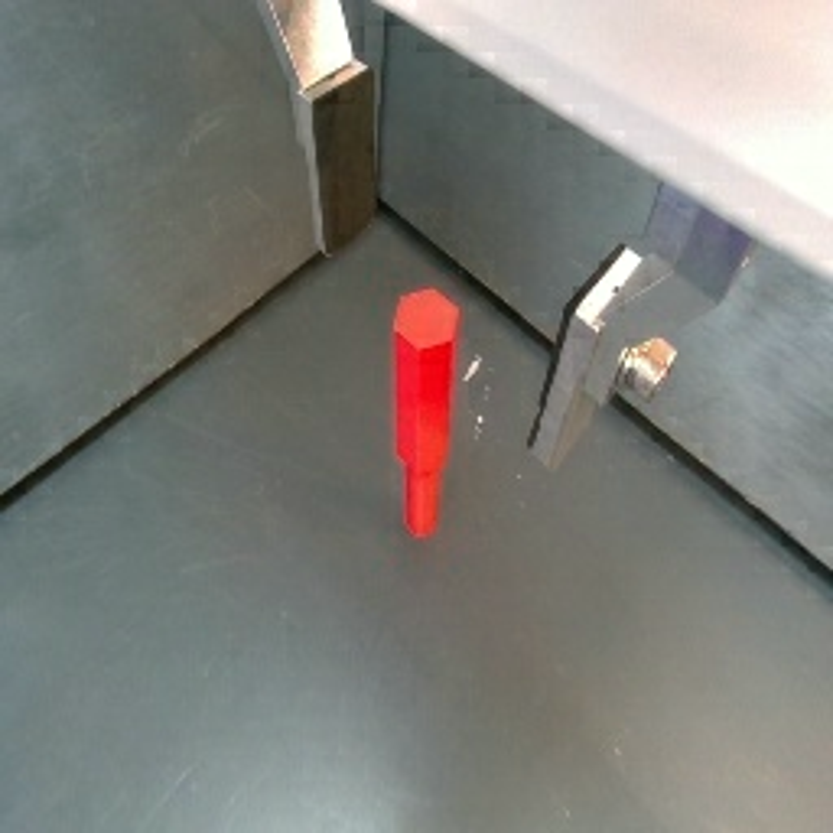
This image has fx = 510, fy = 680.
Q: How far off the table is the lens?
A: Approximately 21.9 centimetres.
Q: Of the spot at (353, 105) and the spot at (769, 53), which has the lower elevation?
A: The spot at (353, 105).
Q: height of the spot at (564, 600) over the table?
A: Approximately 0.0 centimetres.
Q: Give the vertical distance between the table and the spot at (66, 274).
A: Approximately 5.0 centimetres.
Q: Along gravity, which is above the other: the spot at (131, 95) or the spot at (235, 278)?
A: The spot at (131, 95).
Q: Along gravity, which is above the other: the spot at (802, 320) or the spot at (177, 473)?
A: The spot at (802, 320).
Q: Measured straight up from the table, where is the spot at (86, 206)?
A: Approximately 6.4 centimetres.
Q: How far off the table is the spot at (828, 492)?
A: Approximately 2.2 centimetres.
